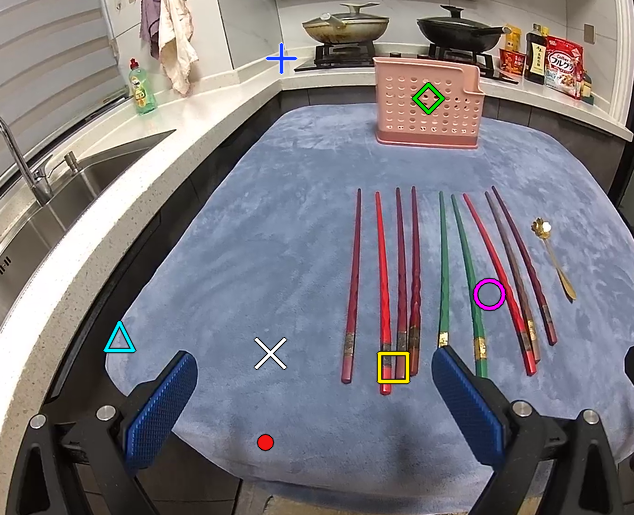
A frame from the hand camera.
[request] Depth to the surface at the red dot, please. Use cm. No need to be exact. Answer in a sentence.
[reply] Along the camera's viewing axis, the surface at the red dot is 17 cm out.
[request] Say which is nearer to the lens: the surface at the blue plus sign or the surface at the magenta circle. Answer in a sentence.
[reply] When the surface at the blue plus sign and the surface at the magenta circle are compared by distance to the camera, the closer is the surface at the magenta circle.
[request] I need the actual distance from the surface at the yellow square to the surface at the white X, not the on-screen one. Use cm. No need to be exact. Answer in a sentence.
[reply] Between the surface at the yellow square and the surface at the white X, the distance is 10 cm.
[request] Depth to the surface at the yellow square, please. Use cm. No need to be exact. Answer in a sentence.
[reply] The distance between the lens and the surface at the yellow square is 20 cm.
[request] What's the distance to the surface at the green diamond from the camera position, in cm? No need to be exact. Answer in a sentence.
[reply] In this image, the depth of the surface at the green diamond is roughly 38 cm.
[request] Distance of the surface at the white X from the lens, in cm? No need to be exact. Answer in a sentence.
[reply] From the lens, the surface at the white X is about 22 cm away.
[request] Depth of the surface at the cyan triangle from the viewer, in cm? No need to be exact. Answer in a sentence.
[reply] The surface at the cyan triangle appears at a camera distance of 24 cm.
